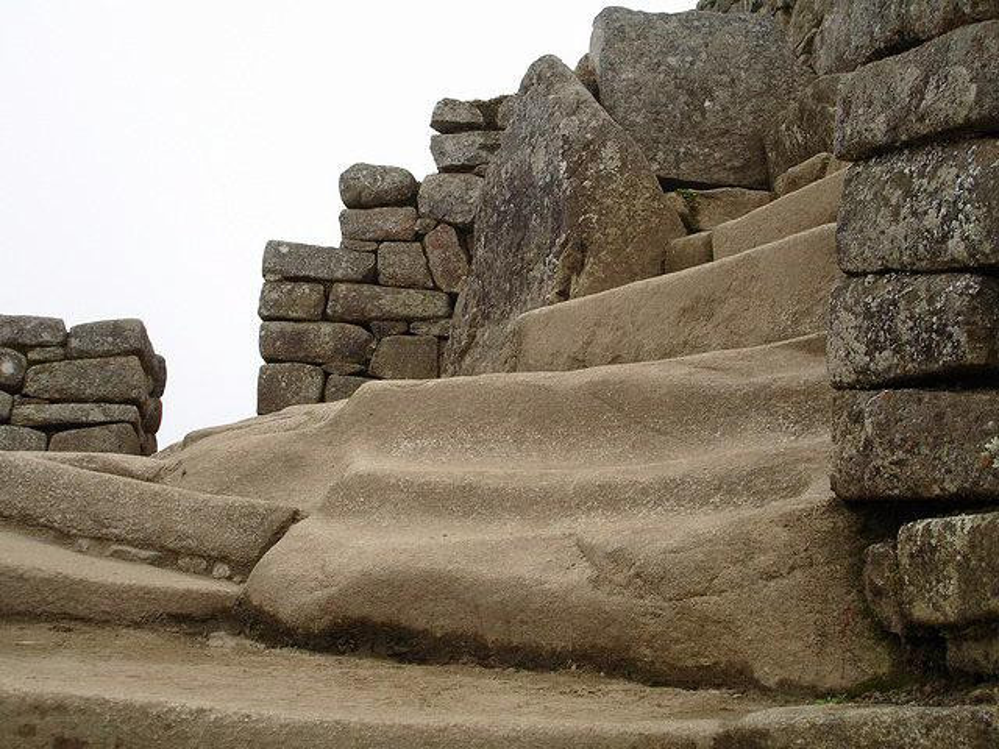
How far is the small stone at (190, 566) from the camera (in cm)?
394.1
